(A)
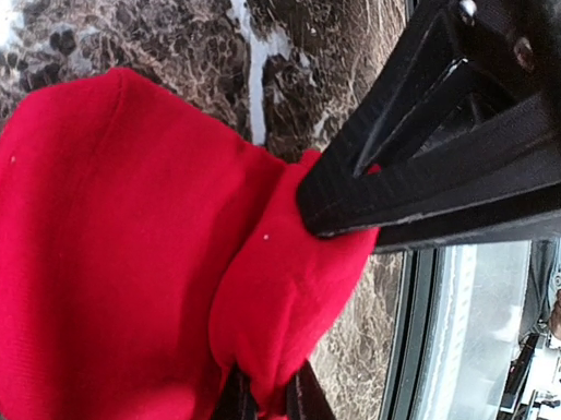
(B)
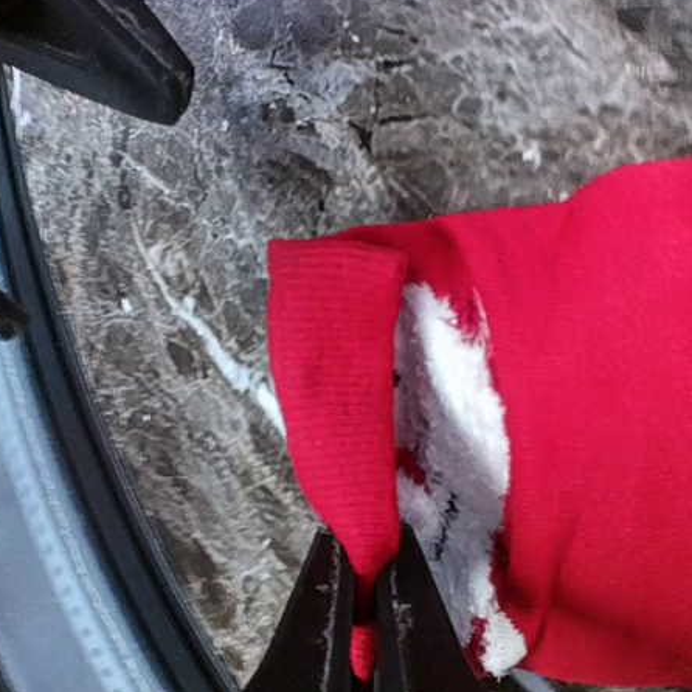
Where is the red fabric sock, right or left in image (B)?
Right.
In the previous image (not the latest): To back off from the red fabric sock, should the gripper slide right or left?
Right.
